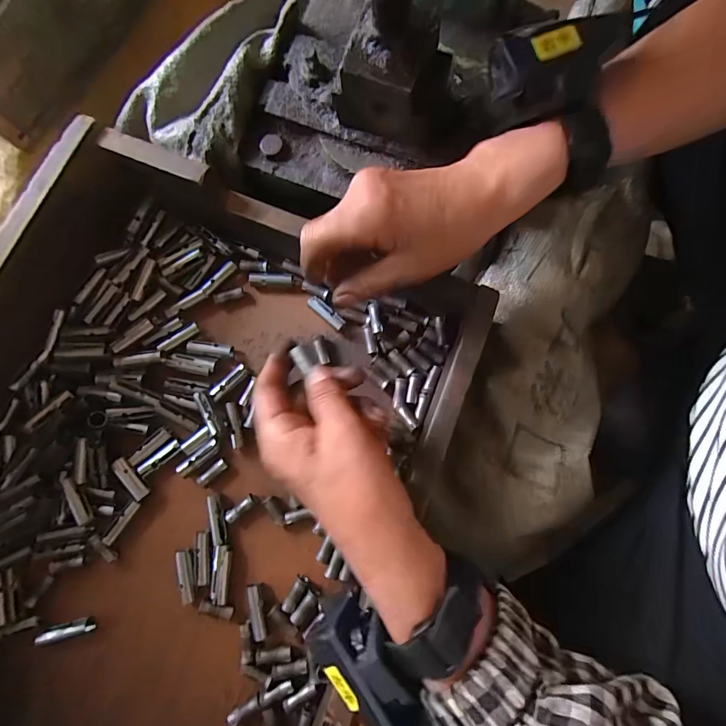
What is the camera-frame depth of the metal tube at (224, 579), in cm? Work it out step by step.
Edges: (227, 546), (219, 606)
True size parallel to the image plane ≈ 4.5 cm
Size in the image = sqrt((227 - 219)^2 + (606 - 546)^2) = 61 px
Focal length ≈ 410 px
Depth = focal length * true size / size in the image = 410 * 4.5 / 61 = 30.2 cm
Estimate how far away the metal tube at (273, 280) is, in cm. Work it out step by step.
Edges: (248, 279), (294, 281)
True size parallel to the image plane ≈ 4.0 cm
Size in the image = sqrt((294 - 248)^2 + (281 - 279)^2) = 46 px
Depth = focal length * true size / size in the image = 410 * 4.0 / 46 = 35.7 cm
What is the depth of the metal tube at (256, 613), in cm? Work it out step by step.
Edges: (253, 584), (260, 642)
True size parallel to the image plane ≈ 4.4 cm
Size in the image = sqrt((260 - 253)^2 + (642 - 584)^2) = 58 px
Depth = focal length * true size / size in the image = 410 * 4.4 / 58 = 31.1 cm
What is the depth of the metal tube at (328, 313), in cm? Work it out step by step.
Edges: (308, 297), (344, 328)
True size parallel to the image plane ≈ 4.0 cm
Size in the image = sqrt((344 - 308)^2 + (328 - 297)^2) = 48 px
Depth = focal length * true size / size in the image = 410 * 4.0 / 48 = 34.2 cm
